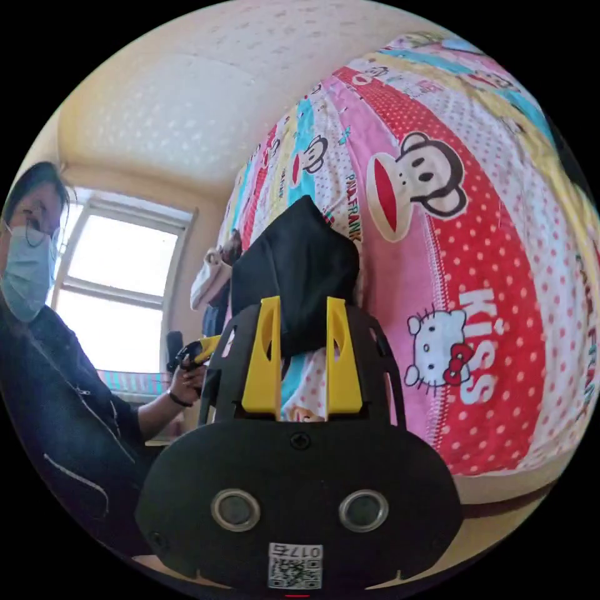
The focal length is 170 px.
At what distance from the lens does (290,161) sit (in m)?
0.467

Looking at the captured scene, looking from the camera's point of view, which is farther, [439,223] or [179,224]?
[179,224]

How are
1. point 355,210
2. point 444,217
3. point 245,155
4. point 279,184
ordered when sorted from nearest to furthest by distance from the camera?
point 444,217 < point 355,210 < point 279,184 < point 245,155

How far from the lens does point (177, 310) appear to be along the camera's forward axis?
1283mm

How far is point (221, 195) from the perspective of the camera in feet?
4.939

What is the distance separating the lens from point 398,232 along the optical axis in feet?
0.644

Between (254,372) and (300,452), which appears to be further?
(254,372)

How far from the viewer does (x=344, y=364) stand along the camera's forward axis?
0.245 feet

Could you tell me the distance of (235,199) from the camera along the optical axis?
1.040 meters

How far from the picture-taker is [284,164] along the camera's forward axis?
50.2 cm

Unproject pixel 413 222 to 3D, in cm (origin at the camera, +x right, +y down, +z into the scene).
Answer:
(14.7, -10.8, 17.8)

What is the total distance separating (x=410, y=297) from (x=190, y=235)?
1778 millimetres

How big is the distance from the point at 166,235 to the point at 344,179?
187.5 cm

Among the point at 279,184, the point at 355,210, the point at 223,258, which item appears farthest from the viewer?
the point at 223,258

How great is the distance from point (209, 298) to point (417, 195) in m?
0.728

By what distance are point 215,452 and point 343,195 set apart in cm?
37.1

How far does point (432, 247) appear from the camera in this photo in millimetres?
158

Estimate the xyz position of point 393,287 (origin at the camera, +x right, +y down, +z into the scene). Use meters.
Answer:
(0.117, -0.024, 0.195)

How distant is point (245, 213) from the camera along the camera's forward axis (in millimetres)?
741

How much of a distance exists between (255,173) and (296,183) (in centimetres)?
60.0

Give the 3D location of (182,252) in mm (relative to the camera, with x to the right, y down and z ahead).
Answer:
(-1044, -497, 1319)

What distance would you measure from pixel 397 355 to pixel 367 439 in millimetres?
163
